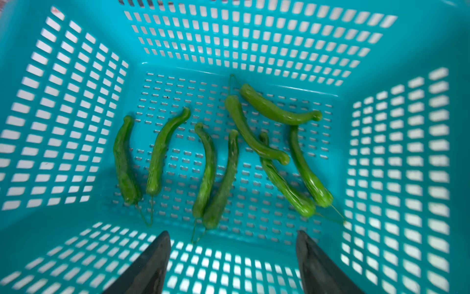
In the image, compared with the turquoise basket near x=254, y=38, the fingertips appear lower.
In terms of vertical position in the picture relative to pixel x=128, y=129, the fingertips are further down.
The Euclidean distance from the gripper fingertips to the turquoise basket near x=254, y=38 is 17.3 centimeters.
